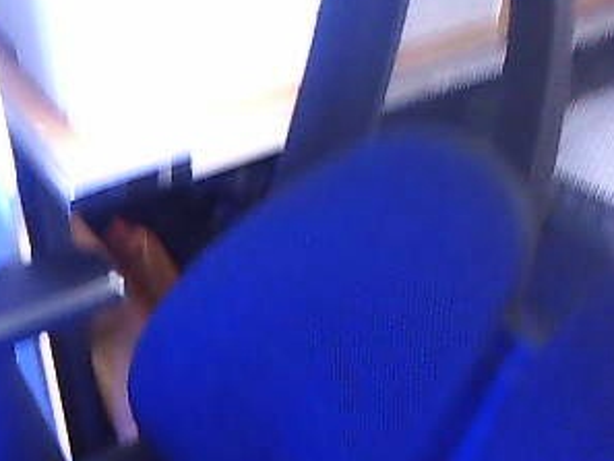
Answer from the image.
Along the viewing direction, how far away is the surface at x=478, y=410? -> 54 cm
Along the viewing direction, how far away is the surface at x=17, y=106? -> 72 cm
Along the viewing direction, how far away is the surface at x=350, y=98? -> 60 cm
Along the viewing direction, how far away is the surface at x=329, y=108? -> 61 cm
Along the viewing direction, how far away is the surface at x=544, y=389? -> 43 cm
